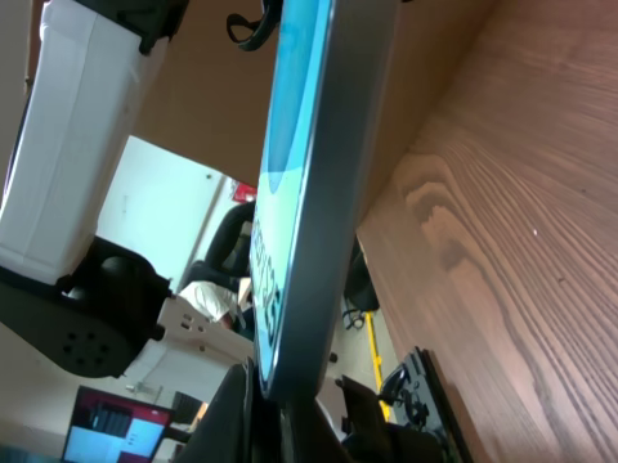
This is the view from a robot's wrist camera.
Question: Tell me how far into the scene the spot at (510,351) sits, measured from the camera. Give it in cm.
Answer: About 44.7 cm.

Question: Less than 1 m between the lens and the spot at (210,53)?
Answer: Yes.

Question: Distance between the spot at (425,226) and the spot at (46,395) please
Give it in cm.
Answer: About 395.0 cm.

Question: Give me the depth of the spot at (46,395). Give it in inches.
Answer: About 134.1 in.

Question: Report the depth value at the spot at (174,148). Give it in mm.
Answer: About 773 mm.

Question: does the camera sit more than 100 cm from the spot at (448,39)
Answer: No.

